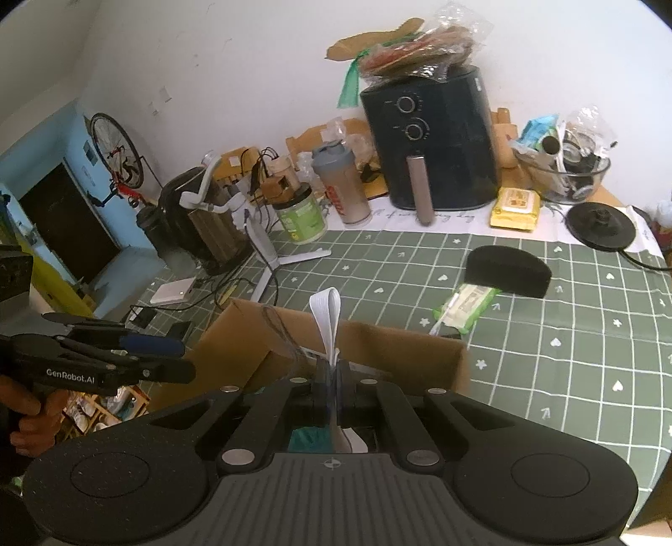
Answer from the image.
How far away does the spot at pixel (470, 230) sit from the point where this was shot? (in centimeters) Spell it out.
Fifty-five centimetres.
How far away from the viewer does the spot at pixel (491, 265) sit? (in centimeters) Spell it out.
Forty centimetres.
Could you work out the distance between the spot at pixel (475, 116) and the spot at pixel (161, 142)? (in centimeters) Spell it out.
One hundred eighty-five centimetres.
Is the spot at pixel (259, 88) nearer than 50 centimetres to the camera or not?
Nope.
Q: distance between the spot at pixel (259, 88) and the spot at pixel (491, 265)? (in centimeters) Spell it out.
One hundred thirteen centimetres.
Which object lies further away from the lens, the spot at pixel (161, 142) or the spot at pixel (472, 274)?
The spot at pixel (161, 142).
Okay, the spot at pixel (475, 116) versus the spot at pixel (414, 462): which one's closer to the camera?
The spot at pixel (414, 462).
